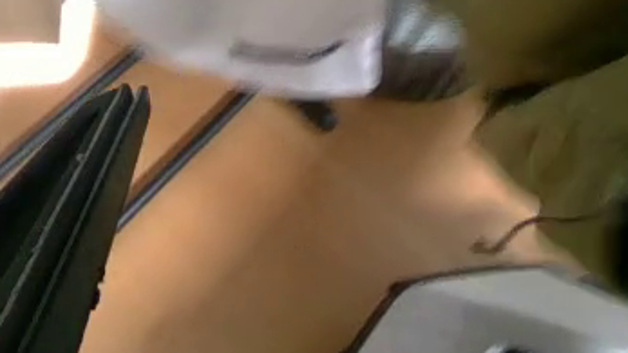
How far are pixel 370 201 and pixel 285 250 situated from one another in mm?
133

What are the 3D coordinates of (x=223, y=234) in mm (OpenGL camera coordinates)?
(-117, -72, -761)

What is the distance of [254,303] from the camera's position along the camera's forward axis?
29.13 inches

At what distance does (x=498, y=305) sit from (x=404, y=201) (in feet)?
0.964

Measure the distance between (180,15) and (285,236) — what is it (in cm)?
37.3

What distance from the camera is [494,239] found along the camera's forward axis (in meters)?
0.818

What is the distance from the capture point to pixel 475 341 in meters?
0.520

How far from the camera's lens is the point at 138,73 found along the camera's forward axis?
32.17 inches

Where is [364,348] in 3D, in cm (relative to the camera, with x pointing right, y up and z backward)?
(4.4, -15.0, -52.9)

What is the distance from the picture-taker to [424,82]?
0.802 m

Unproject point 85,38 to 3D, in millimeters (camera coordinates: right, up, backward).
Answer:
(-322, 195, -812)

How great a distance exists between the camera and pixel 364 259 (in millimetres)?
778

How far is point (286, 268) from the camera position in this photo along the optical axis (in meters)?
0.759

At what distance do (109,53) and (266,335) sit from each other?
17.50 inches

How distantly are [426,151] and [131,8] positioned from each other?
49.7 centimetres

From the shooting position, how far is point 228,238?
76.0cm

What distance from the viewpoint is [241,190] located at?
0.781 meters
